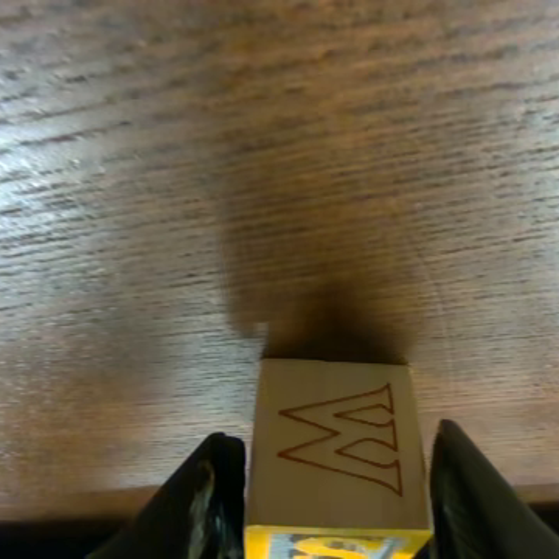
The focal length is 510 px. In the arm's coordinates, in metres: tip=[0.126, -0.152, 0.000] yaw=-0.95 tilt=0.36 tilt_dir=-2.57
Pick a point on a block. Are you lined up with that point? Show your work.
Block: at (337, 505)
Spot straight below the gripper: (316, 388)
Offset right in the image ~ 0.004 m
Offset up in the image ~ 0.011 m (measured in the arm's xy plane; from this camera angle, the point appears below the landing spot)
Image right, in the arm's axes = (cos(yaw), sin(yaw)) = (cos(-0.95), sin(-0.95)) = (0.582, -0.813)
Image up, in the arm's axes = (-sin(yaw), cos(yaw)) = (0.813, 0.582)
Move = offset right * image right + offset up * image up = 0.004 * (0.582, -0.813) + 0.011 * (0.813, 0.582) = (0.011, 0.003) m
New position = tip + move = (0.126, -0.152) + (0.011, 0.003) = (0.137, -0.149) m
Distance to move = sqrt(0.011**2 + 0.003**2) = 0.011 m
Lined up (within 0.02 m)? 0.011 < 0.02, so yes
